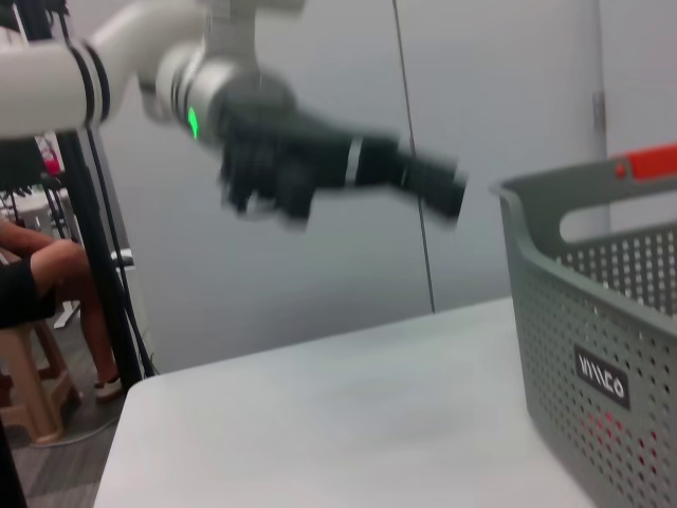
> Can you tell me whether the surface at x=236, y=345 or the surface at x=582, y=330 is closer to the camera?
the surface at x=582, y=330
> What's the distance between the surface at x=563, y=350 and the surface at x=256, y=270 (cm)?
approximately 51.0 centimetres
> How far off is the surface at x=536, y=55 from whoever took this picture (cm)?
approximately 79.2 centimetres
